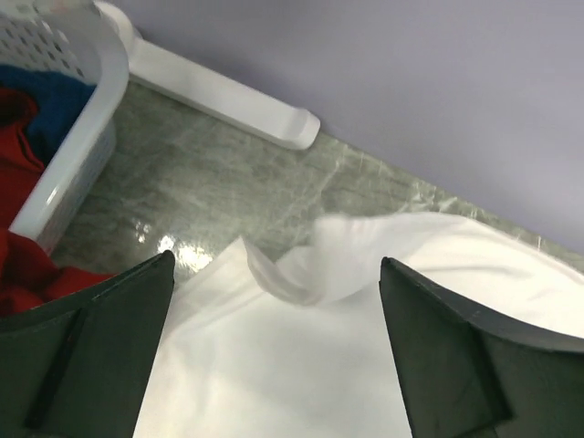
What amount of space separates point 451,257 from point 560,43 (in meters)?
0.186

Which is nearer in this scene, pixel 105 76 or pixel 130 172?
pixel 105 76

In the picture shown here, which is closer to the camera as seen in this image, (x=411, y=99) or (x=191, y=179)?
(x=411, y=99)

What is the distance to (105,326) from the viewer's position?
95 mm

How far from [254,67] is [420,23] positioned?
0.448 ft

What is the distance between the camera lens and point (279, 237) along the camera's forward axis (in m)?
0.293

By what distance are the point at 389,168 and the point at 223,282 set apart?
17.1 centimetres

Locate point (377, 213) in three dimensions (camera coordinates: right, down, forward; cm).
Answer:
(7.4, -0.7, 30.5)

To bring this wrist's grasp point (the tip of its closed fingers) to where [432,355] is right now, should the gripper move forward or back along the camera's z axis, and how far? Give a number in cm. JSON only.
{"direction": "back", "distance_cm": 5.5}

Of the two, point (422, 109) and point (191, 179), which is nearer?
point (422, 109)

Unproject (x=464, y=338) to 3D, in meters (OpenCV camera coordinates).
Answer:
(0.038, 0.026, 0.077)

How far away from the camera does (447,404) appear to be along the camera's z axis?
0.279ft

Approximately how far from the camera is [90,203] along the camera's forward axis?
282 millimetres

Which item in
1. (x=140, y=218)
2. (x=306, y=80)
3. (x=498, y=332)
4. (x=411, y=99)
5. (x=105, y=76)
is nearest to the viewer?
(x=498, y=332)

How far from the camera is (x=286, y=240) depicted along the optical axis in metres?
0.293

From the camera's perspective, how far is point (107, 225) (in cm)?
28.0

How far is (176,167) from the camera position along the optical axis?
0.961ft

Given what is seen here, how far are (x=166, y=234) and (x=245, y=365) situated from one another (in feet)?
0.392

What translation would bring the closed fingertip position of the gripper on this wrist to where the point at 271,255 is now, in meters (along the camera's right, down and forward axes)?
(-0.010, 0.010, 0.141)

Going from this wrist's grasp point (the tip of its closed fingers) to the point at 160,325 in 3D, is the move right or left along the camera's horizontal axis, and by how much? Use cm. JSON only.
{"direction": "left", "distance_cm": 4.3}

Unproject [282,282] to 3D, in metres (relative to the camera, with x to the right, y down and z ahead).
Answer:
(-0.007, 0.049, 0.288)

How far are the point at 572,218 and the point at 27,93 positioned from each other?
39.2 cm

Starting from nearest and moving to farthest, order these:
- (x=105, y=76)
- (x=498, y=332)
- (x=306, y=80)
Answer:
1. (x=498, y=332)
2. (x=105, y=76)
3. (x=306, y=80)

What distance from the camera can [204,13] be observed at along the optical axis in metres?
0.244

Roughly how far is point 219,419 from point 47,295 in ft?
0.537

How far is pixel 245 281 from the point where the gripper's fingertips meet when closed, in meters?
0.142

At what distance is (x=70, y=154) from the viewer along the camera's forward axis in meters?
0.184
